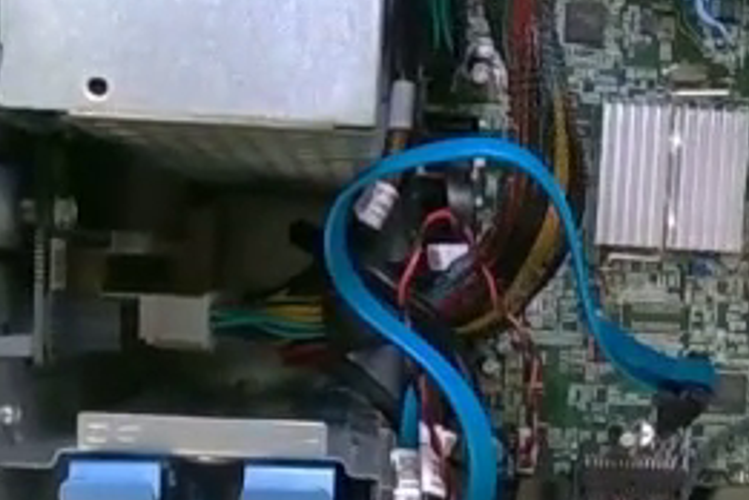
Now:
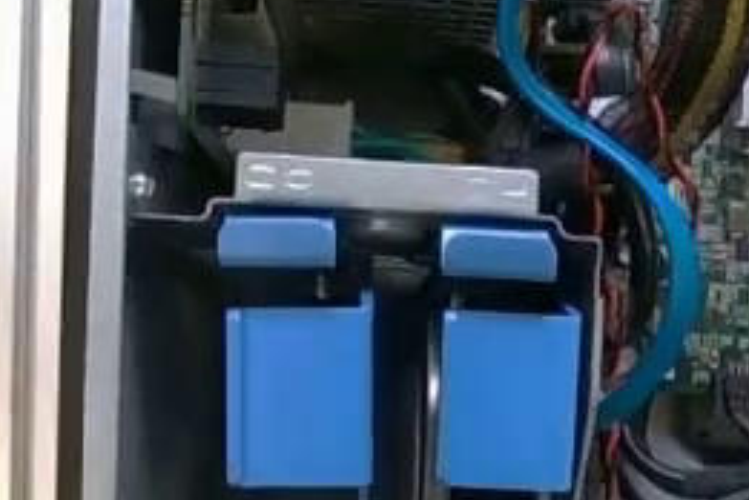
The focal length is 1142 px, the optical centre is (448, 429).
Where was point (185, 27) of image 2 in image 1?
[37, 288]
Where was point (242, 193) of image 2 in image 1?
[82, 444]
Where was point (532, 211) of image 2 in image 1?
[322, 453]
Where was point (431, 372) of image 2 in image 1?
out of view
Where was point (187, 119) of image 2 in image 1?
[45, 359]
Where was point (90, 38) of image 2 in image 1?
out of view
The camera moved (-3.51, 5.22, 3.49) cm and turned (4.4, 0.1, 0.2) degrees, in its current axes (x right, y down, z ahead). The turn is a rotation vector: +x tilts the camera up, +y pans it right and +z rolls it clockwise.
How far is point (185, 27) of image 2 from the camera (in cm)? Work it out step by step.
Same point in image 1: (37, 288)
Lens distortion: small
Without the rotation = (37, 288) rotated by (-4.4, -0.1, -0.2) degrees = (37, 378)
Parallax in y = 378 - 27 = 351 px
Pixels from centre = 378 - 429 = -51 px
Depth = (focal length * move down - pixels from centre * move ahead) / parallax = (1142 * 5.22 - (-51) * 3.49) / 351 = (5961.24 - (-177.99)) / 351 = 6139.23 / 351 = 17.5 cm
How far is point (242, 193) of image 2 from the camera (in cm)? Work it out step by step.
Same point in image 1: (82, 444)
Lens distortion: small
Without the rotation = (82, 444) rotated by (-4.4, -0.1, -0.2) degrees = (79, 533)
Parallax in y = 533 - 193 = 340 px
Pixels from centre = 533 - 429 = 104 px
Depth = (focal length * move down - pixels from centre * move ahead) / parallax = (1142 * 5.22 - 104 * 3.49) / 340 = (5961.24 - 362.96) / 340 = 5598.28 / 340 = 16.5 cm
